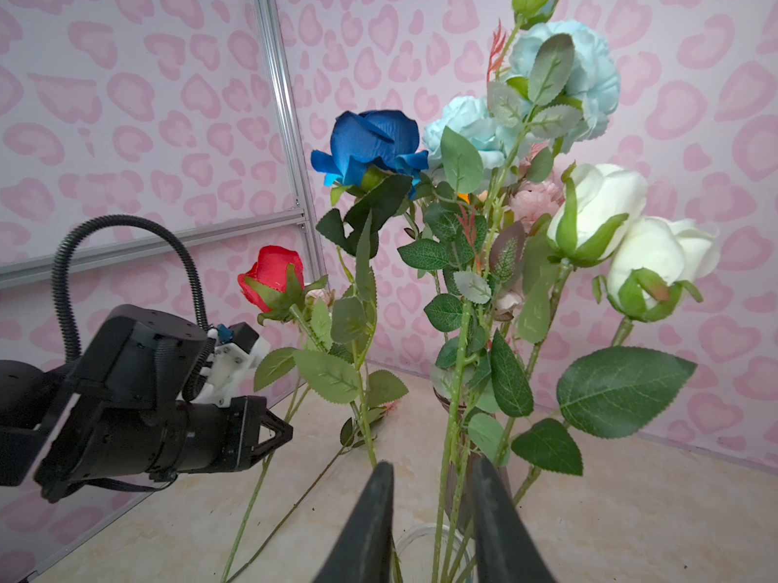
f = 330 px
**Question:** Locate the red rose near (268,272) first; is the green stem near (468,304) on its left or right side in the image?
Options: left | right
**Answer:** right

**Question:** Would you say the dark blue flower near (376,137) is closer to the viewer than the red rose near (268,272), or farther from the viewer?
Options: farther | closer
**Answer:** closer

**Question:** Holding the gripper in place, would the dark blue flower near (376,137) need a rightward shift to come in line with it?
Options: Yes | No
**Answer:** Yes

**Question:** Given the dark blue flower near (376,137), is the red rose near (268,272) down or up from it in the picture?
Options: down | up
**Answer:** down

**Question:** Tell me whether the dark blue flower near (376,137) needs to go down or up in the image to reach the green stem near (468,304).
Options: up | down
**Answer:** down

